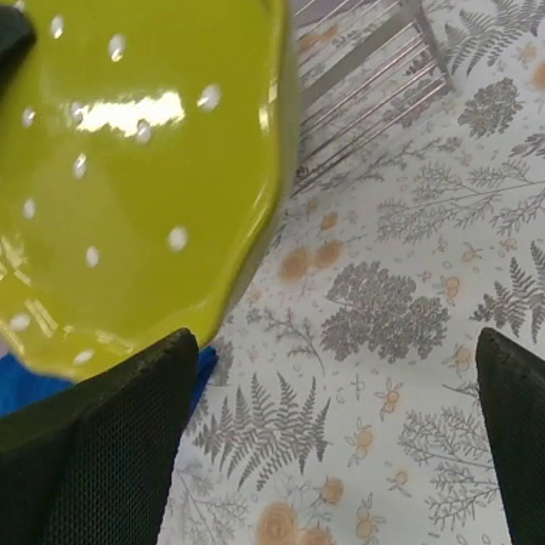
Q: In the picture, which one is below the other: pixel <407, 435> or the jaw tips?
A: pixel <407, 435>
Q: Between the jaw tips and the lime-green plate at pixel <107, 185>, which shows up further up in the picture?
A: the lime-green plate at pixel <107, 185>
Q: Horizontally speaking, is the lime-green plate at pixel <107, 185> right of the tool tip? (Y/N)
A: N
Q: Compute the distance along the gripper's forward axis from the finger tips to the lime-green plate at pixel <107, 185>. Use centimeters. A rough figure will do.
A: 7 cm
